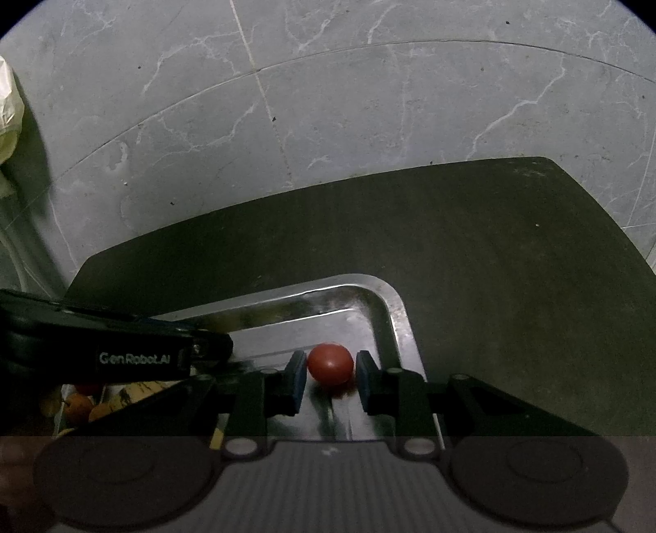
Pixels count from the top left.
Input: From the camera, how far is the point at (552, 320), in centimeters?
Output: Approx. 16 centimeters
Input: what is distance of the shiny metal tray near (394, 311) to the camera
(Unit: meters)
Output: Approx. 0.18 meters
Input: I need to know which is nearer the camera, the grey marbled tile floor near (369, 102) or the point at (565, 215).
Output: The point at (565, 215)
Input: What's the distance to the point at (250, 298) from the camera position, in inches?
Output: Approx. 8 inches
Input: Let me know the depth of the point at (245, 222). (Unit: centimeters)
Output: Approx. 31 centimeters
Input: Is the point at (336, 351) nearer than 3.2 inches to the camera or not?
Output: No
